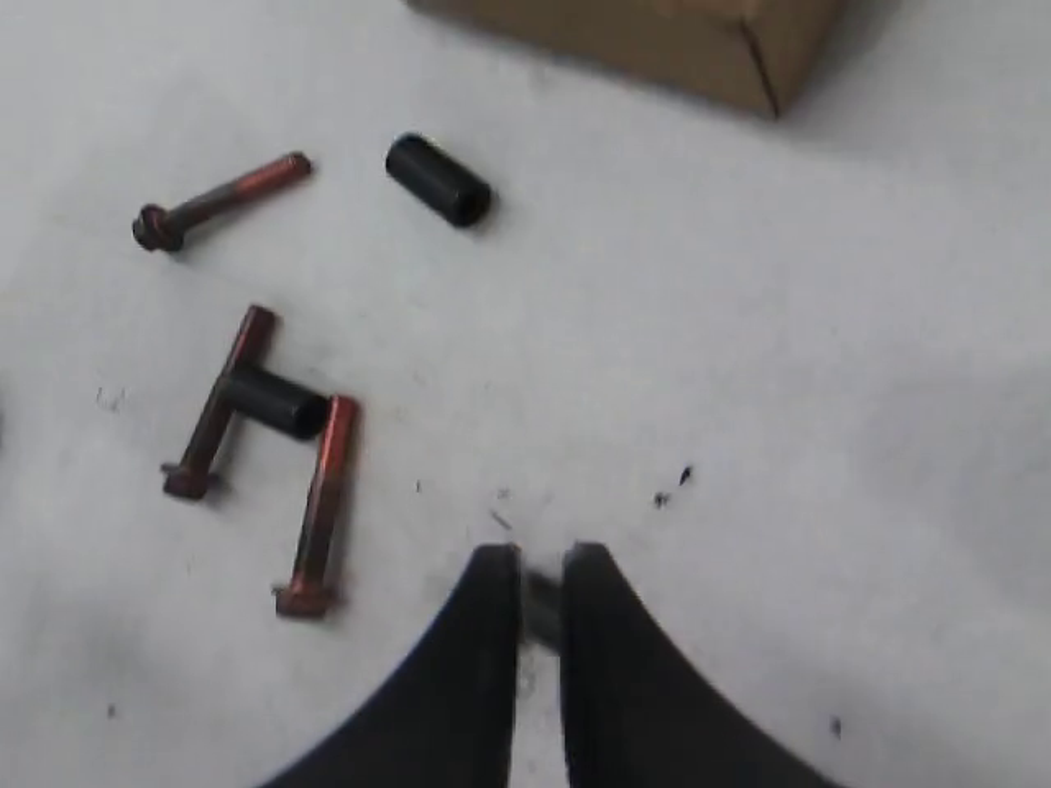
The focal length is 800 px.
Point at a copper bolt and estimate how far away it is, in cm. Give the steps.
Position in the image: (188, 483)
Edge pixels: (177, 496), (257, 305)
Apparent span = √((257 − 177)² + (496 − 305)²) = 207 px
Actual span ≈ 7.2 cm
Depth = focal length × actual span ÷ apparent span = 800 × 7.2 ÷ 207 = 27.8 cm
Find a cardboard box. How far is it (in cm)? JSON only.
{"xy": [746, 53], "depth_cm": 19.9}
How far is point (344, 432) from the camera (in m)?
0.268
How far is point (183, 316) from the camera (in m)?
0.315
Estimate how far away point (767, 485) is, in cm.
21.9
